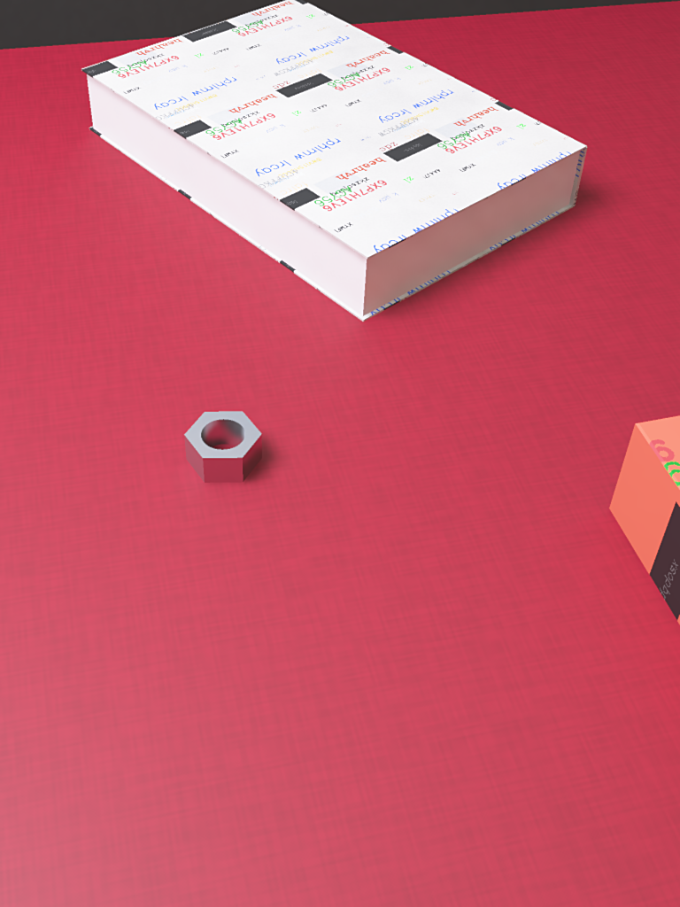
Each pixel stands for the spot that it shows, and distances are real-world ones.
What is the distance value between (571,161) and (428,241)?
3.99 inches

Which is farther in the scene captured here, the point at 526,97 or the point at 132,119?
the point at 526,97

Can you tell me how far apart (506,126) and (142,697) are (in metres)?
0.35

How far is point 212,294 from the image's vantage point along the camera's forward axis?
520mm

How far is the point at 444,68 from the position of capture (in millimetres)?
689

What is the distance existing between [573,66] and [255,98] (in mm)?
227

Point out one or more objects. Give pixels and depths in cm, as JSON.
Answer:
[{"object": "book", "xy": [335, 150], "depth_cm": 54.8}]

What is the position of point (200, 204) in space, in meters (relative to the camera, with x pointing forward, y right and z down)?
(0.571, -0.070, -0.126)

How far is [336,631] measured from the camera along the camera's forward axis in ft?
1.27

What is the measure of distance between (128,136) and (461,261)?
0.19 meters

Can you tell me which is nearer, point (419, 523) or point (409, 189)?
point (419, 523)

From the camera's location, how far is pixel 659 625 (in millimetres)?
396

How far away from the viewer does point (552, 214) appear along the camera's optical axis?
577 millimetres

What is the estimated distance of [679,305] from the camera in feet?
1.73

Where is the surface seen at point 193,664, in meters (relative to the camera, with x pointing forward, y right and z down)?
(0.377, -0.049, 0.070)

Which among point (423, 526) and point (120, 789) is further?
point (423, 526)

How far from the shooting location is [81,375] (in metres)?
0.48

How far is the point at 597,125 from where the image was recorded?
25.44 inches
